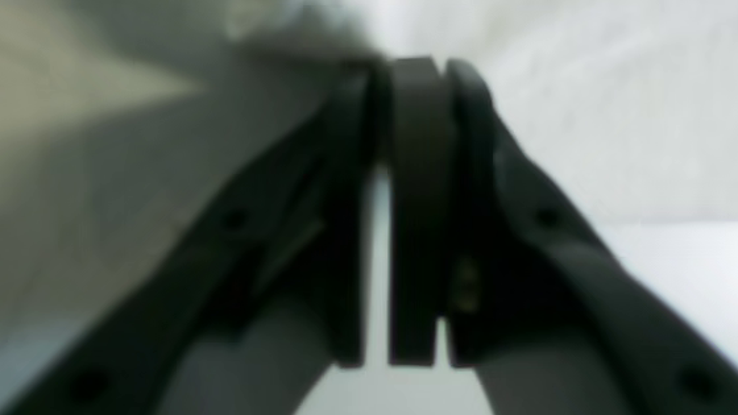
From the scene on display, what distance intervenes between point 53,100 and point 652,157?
0.12 meters

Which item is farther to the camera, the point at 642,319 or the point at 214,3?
the point at 214,3

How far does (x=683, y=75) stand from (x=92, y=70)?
121 millimetres

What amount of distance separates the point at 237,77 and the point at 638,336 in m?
0.07

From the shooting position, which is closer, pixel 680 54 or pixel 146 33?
pixel 146 33

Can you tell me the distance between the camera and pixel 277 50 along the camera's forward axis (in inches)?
4.17

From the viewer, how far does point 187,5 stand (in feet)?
0.33

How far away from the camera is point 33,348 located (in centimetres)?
9.7

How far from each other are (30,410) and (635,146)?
0.12 meters

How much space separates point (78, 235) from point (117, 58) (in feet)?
0.08

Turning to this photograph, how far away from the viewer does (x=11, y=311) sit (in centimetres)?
9.5

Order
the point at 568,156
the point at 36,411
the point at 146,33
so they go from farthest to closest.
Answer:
the point at 568,156, the point at 146,33, the point at 36,411

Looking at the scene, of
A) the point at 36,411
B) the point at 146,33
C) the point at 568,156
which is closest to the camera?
the point at 36,411

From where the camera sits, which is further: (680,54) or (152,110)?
(680,54)

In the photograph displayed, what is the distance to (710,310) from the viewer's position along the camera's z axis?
165 mm

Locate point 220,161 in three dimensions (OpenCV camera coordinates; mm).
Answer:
(-21, -7, 105)

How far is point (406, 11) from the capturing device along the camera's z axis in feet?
0.39

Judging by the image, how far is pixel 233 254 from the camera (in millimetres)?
79

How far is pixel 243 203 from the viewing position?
0.09m

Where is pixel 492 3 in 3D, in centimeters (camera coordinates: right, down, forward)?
(2.3, -3.8, 12.8)

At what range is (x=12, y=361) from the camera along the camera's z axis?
0.10m

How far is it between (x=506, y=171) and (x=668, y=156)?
7.8cm

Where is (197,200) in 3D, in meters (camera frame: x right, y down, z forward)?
(-0.024, -0.001, 0.104)
